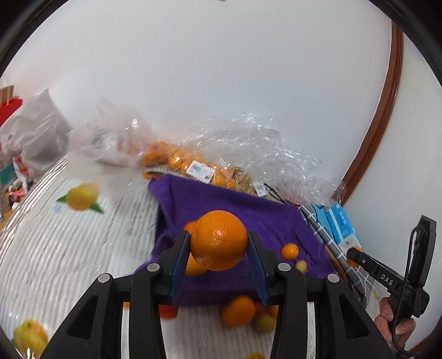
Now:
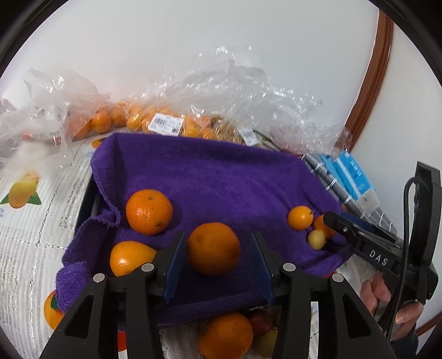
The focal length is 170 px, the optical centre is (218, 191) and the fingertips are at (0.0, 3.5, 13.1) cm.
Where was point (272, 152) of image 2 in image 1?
[275, 203]
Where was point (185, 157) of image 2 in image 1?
[214, 200]
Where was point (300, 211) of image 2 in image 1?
[290, 247]
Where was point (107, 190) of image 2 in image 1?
[168, 217]
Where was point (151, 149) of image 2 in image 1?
[193, 192]
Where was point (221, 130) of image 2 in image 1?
[240, 181]
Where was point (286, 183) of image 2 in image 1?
[283, 227]
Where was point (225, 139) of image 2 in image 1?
[242, 190]
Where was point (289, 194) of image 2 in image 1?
[284, 234]
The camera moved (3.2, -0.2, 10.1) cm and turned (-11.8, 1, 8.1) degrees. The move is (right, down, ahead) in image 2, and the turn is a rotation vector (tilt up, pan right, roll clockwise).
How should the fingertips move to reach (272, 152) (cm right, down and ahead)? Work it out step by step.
Match in image 1: (275, 203)
Lens distortion: small
Without the rotation = (275, 203) rotated by (11.8, -1, -8.1) degrees = (271, 160)
Parallax in y = 160 - 152 = 8 px, too small to triangulate
Depth by eye: about 28.5 cm
Right of the camera: about 9.6 cm
Down from the camera: about -6.9 cm
Offset = (right, down, depth) - fingertips = (9.6, -6.9, 28.5) - (0.0, 3.5, 13.1) = (9.6, -10.4, 15.4) cm
Would the fingertips close on that exact spot? no
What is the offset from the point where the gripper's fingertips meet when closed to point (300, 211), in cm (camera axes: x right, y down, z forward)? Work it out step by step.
Match in image 1: (290, 247)
Lens distortion: too large to triangulate
Depth by eye: about 19.0 cm
Right of the camera: about 10.1 cm
Down from the camera: about 2.5 cm
Offset = (right, down, depth) - fingertips = (10.1, 2.5, 19.0) - (0.0, 3.5, 13.1) = (10.1, -1.0, 5.9) cm
Would the fingertips close on that exact spot? no
